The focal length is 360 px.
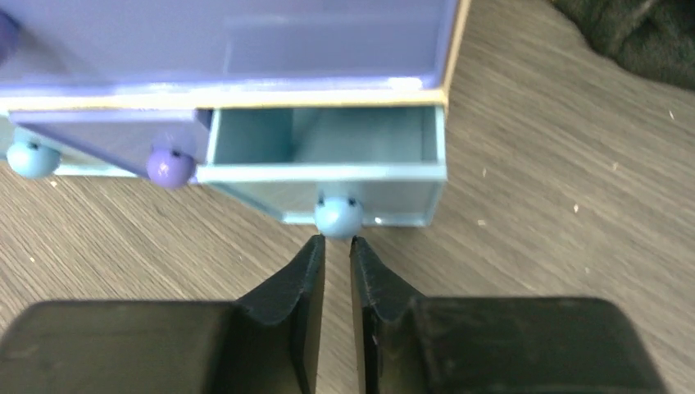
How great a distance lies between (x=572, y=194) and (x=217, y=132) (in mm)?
156

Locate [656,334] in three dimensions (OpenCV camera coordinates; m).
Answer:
(0.129, 0.055, 0.145)

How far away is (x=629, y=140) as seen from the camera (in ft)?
0.541

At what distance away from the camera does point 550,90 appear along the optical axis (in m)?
0.177

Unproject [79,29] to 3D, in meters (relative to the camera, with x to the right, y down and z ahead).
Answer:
(-0.066, -0.043, 0.088)

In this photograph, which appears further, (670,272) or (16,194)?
(16,194)

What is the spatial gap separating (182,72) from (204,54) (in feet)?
0.041

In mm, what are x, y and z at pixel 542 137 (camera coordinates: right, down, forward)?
(97, -31, 172)

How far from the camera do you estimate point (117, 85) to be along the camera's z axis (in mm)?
110

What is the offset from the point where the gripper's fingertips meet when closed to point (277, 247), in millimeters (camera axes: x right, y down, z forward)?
(-30, 5, 30)

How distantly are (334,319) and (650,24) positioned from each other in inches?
7.61

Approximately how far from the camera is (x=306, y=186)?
4.53 inches

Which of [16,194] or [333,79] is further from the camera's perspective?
[16,194]

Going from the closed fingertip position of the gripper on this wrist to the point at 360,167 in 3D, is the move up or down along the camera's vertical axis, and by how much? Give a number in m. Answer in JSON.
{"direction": "up", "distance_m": 0.028}

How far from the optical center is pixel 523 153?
171mm

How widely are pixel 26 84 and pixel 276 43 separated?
0.290ft

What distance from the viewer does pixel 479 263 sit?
16.2cm

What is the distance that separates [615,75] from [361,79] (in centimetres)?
15.2

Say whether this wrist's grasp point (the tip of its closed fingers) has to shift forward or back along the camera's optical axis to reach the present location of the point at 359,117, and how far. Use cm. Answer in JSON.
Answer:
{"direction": "forward", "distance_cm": 2.8}

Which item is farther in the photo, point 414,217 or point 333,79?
point 414,217

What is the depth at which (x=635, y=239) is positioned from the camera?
0.154m

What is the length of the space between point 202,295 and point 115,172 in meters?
0.089

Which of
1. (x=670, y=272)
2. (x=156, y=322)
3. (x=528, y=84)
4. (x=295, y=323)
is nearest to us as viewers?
(x=156, y=322)

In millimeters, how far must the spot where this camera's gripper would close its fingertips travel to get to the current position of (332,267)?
27

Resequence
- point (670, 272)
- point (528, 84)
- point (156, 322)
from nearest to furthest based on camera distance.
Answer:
point (156, 322)
point (670, 272)
point (528, 84)

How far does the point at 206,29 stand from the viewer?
8.6 centimetres

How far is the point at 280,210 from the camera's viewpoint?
6.22 inches
